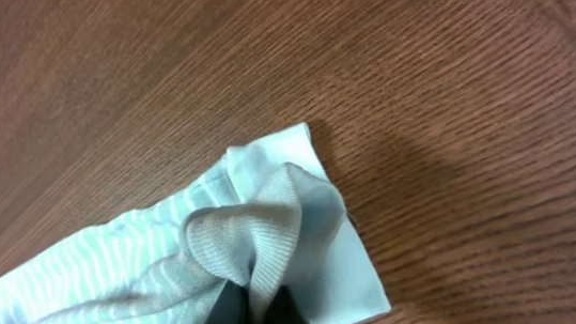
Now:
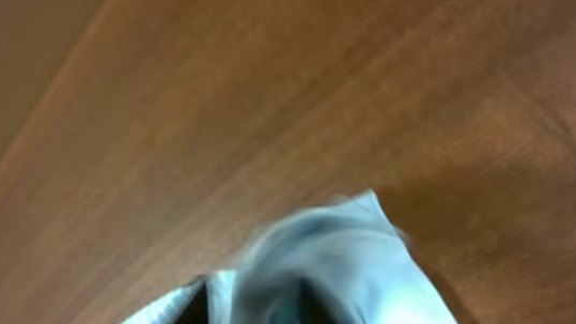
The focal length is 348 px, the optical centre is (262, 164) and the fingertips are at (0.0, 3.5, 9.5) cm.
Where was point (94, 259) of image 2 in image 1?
[10, 179]
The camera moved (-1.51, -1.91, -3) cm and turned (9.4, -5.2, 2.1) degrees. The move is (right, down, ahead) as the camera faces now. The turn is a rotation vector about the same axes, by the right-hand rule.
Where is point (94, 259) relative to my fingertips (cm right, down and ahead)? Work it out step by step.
In image 1: (10, 179)
Lens distortion: small
With the camera's turn undone = (10, 179) rotated by (-9.4, 5.2, -2.1) degrees = (52, 243)
Shift in x = 52 − 94 = -42 px
Pixels from centre = 52 − 262 = -210 px
Depth = (focal length × move right − pixels from centre × move ahead) / shift = (348 × (-1.51) − (-210) × (-3)) / (-42) = (-525.48 − 630) / (-42) = -1155.48 / (-42) = 27.5 cm
Right of the camera ≈ -13.5 cm
Down from the camera ≈ 7.6 cm
From the fingertips = (right, down, depth) − fingertips = (-13.5, 7.6, 27.5) − (0.0, 3.5, 9.5) = (-13.5, 4.1, 18.0) cm
Would the fingertips close on that exact spot? no
